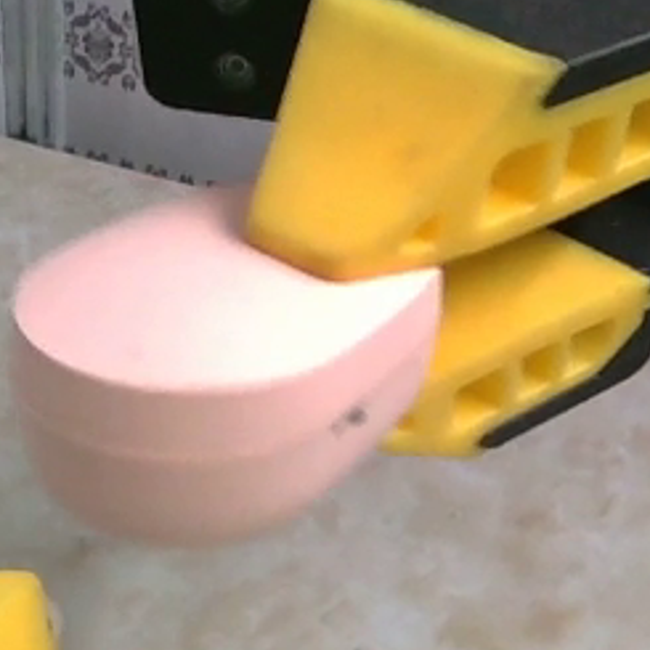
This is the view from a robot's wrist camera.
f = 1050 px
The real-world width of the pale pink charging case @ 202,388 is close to 4.8 centimeters.
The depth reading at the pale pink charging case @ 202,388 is 10.1 centimeters.
